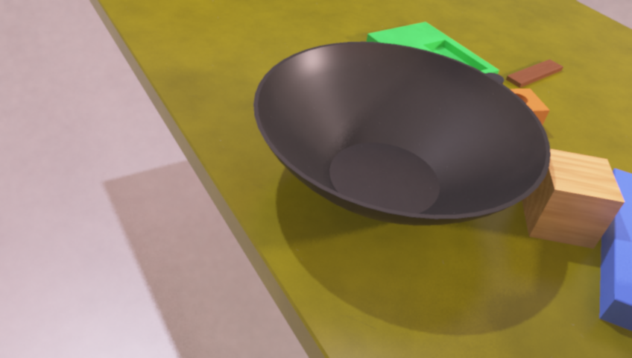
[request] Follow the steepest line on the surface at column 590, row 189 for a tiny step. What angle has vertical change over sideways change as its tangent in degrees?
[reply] ~0 degrees
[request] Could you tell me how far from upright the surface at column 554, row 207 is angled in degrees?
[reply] ~0 degrees
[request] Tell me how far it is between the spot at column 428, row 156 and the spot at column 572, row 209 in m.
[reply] ~0.143 meters
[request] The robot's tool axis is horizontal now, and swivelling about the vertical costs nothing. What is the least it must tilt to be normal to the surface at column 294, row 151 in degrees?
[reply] ~46 degrees
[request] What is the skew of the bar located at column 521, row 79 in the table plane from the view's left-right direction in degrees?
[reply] ~37 degrees
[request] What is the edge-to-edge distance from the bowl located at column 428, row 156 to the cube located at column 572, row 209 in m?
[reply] ~0.016 meters
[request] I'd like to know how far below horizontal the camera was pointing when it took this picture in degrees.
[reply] ~41 degrees
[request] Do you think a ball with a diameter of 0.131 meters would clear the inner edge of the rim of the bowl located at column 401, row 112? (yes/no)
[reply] Yes
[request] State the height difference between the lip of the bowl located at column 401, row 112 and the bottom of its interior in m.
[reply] ~0.074 meters
